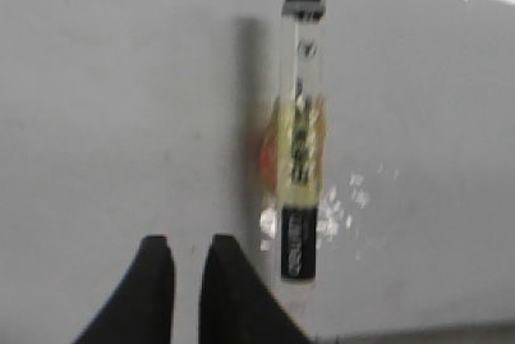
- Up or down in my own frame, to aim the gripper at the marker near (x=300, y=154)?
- Down.
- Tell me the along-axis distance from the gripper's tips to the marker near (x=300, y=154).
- 10.1 centimetres.
